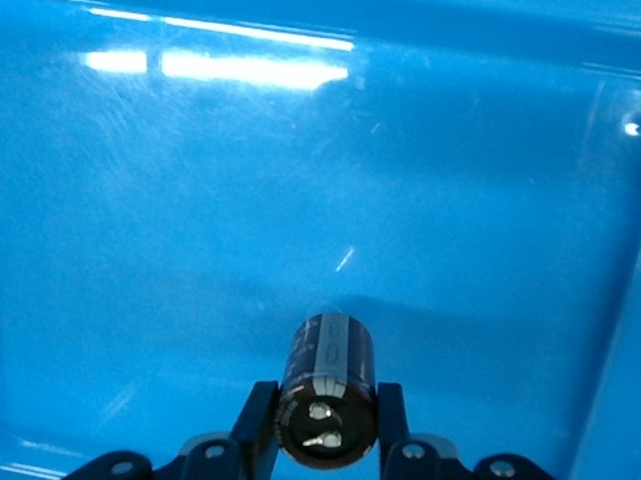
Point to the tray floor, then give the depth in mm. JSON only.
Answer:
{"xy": [198, 208], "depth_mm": 203}

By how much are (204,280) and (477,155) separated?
4.62 inches

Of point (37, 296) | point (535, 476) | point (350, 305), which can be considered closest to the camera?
point (535, 476)

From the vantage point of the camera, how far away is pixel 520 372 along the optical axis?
0.655 ft

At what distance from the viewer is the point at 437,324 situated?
0.200m

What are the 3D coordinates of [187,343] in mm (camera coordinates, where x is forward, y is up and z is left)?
(220, -44, 56)

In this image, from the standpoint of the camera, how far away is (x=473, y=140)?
0.178 meters

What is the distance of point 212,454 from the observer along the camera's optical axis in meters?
0.119

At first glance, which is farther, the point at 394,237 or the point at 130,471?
the point at 394,237

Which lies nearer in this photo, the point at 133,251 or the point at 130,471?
the point at 130,471

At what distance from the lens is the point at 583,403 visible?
0.651 feet

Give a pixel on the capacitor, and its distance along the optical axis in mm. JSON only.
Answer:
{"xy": [327, 388], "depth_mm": 142}

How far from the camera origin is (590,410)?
19.8 centimetres

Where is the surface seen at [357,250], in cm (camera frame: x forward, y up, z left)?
(19.7, -0.4, -1.5)

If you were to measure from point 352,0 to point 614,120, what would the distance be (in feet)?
0.322

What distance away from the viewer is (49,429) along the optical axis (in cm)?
24.5

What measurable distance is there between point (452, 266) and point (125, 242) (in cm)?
13.1

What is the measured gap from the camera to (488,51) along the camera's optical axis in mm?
168

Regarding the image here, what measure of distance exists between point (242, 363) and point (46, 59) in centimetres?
14.0
